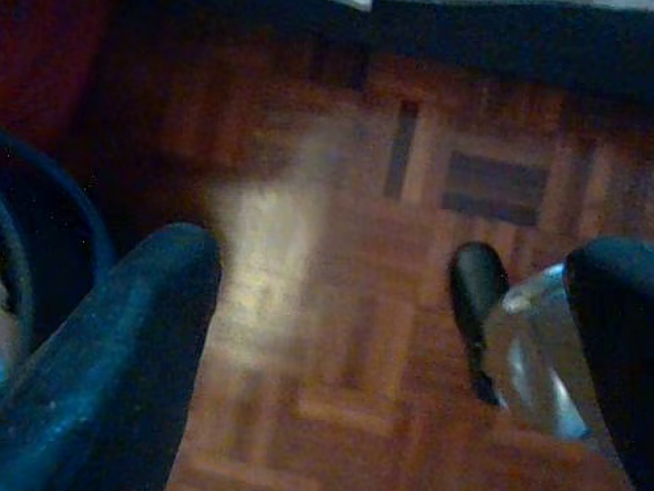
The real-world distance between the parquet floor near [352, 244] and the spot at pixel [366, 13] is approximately twenty-nine centimetres.
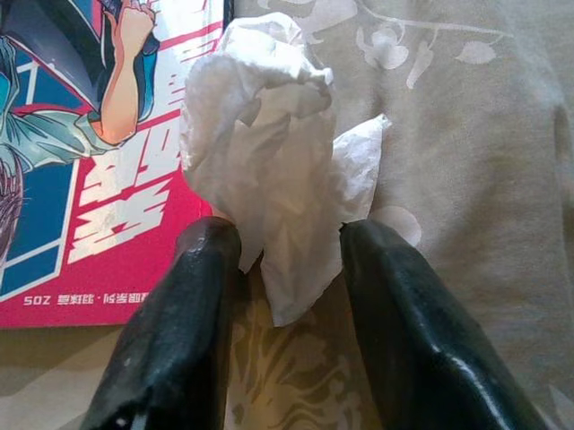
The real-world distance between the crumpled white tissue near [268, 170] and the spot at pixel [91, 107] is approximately eight centimetres.
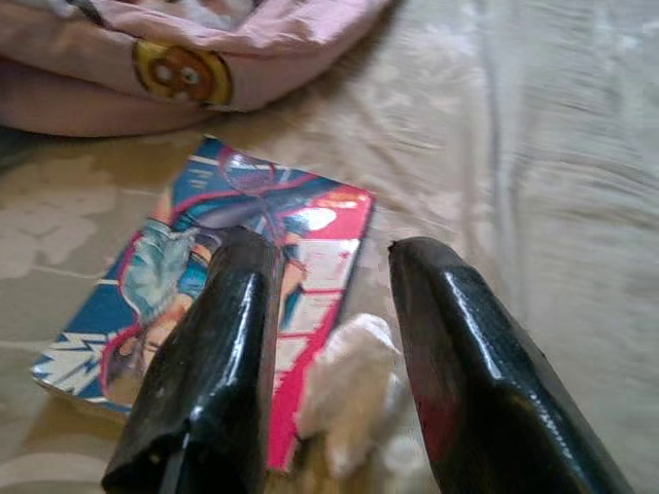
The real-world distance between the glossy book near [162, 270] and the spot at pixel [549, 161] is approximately thirty-four centimetres.
